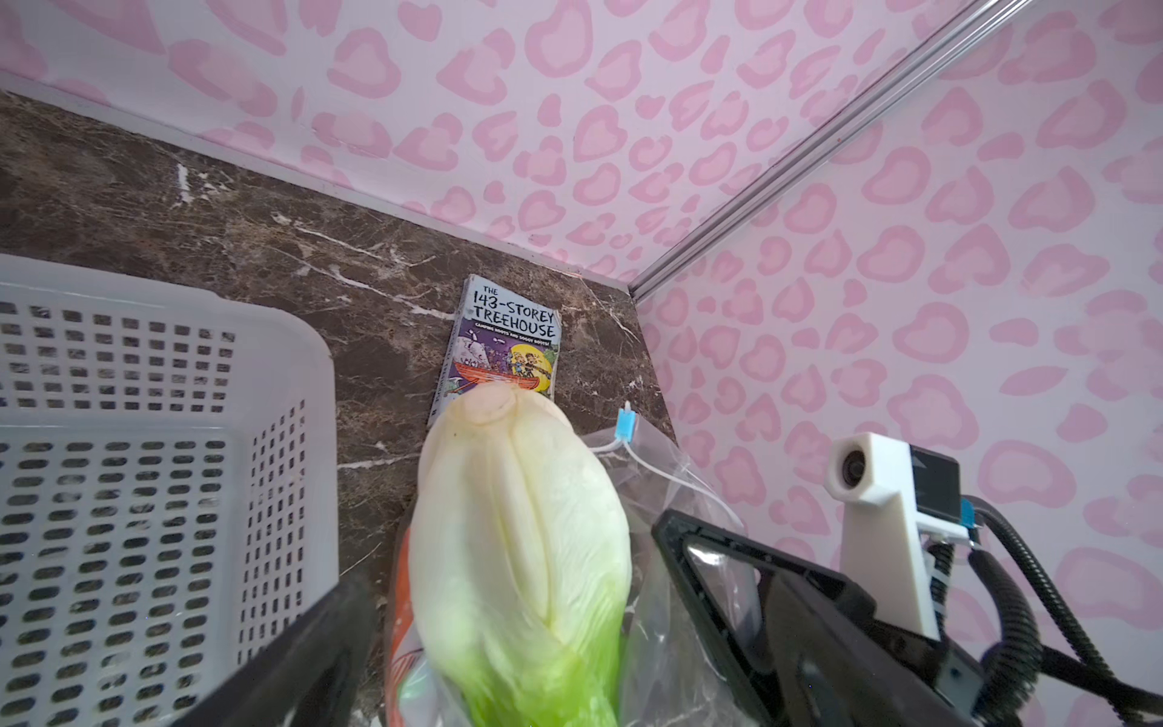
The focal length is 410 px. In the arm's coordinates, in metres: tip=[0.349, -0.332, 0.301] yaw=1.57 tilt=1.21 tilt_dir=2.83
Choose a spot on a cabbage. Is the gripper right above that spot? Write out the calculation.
Cabbage: at (518, 549)
Where the gripper would land: (287, 656)
Offset right in the image ≈ 0.026 m
Offset up in the image ≈ 0.025 m
Image right, in the arm's axes = (cos(yaw), sin(yaw)) = (cos(1.57), sin(1.57)) = (0.001, 1.000)
Image up, in the arm's axes = (-sin(yaw), cos(yaw)) = (-1.000, 0.001)
Move = offset right × image right + offset up × image up = 0.026 × (0.001, 1.000) + 0.025 × (-1.000, 0.001) = (-0.025, 0.026) m
Goal = tip + move = (0.349, -0.332) + (-0.025, 0.026) = (0.324, -0.306) m
Distance to move = √((-0.025)² + 0.026²) = 0.036 m
Lined up (within 0.02 m)? 0.036 ≥ 0.02, so no
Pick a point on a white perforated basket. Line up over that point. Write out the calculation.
White perforated basket: at (171, 543)
Where the gripper would land: (287, 656)
Offset right in the image ≈ -0.083 m
Offset up in the image ≈ 0.054 m
Image right, in the arm's axes = (cos(yaw), sin(yaw)) = (cos(1.57), sin(1.57)) = (0.001, 1.000)
Image up, in the arm's axes = (-sin(yaw), cos(yaw)) = (-1.000, 0.001)
Move = offset right × image right + offset up × image up = -0.083 × (0.001, 1.000) + 0.054 × (-1.000, 0.001) = (-0.054, -0.083) m
Goal = tip + move = (0.349, -0.332) + (-0.054, -0.083) = (0.295, -0.415) m
Distance to move = √((-0.054)² + (-0.083)²) = 0.099 m
Lined up before the move (within 0.02 m)? 0.099 ≥ 0.02, so no
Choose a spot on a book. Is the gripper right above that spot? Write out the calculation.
Book: at (506, 331)
Where the gripper would land: (287, 656)
Offset right in the image ≈ 0.121 m
Offset up in the image ≈ 0.306 m
Image right, in the arm's axes = (cos(yaw), sin(yaw)) = (cos(1.57), sin(1.57)) = (0.001, 1.000)
Image up, in the arm's axes = (-sin(yaw), cos(yaw)) = (-1.000, 0.001)
Move = offset right × image right + offset up × image up = 0.121 × (0.001, 1.000) + 0.306 × (-1.000, 0.001) = (-0.306, 0.121) m
Goal = tip + move = (0.349, -0.332) + (-0.306, 0.121) = (0.043, -0.211) m
Distance to move = √((-0.306)² + 0.121²) = 0.329 m
Lined up (within 0.02 m)? 0.329 ≥ 0.02, so no
